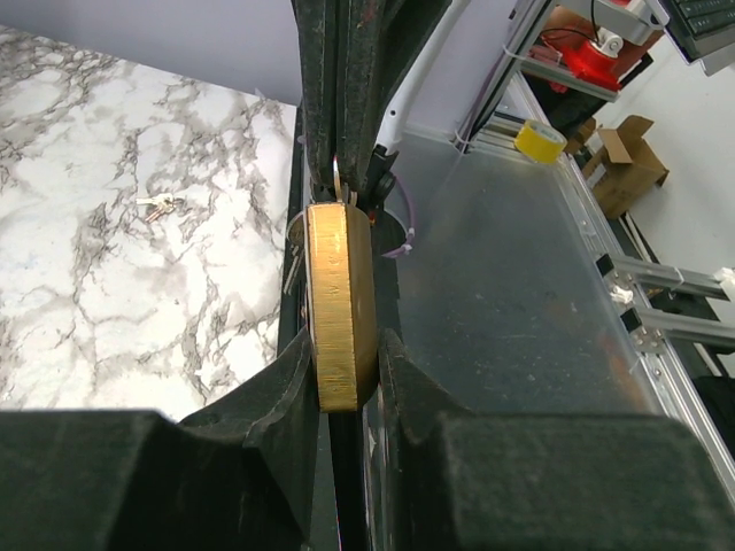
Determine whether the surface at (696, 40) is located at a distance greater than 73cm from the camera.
Nope

